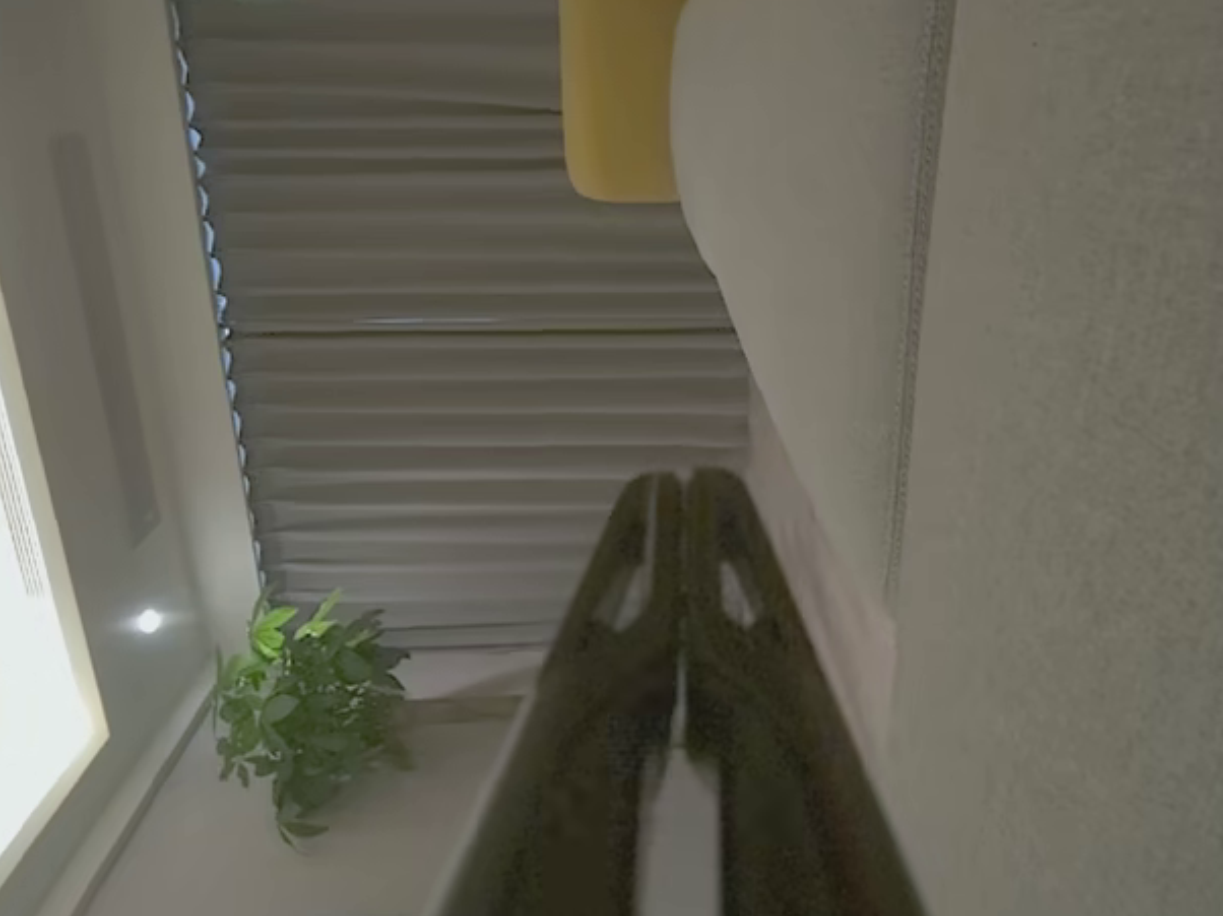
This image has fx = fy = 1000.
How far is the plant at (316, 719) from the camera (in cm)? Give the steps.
Physical size ≈ 60.7 cm
Endpoints: (216, 723), (397, 716)
Apparent size = √((397 - 216)² + (723 - 716)²) = 181 px
Depth = focal length · physical size / apparent size = 1000 · 60.7 / 181 = 335.4 cm
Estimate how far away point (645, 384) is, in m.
3.940
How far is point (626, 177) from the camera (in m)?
2.807
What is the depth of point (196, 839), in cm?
329.8
